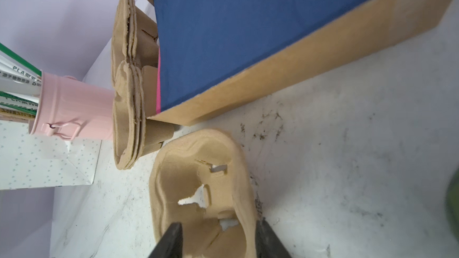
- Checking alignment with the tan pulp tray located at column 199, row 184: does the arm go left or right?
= left
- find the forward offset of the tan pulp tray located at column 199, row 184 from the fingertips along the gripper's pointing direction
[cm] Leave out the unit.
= 7.8
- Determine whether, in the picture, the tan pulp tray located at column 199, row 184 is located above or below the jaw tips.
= above
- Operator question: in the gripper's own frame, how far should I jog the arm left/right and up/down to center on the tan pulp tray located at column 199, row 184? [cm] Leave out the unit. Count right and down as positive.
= [-1.6, 4.3]
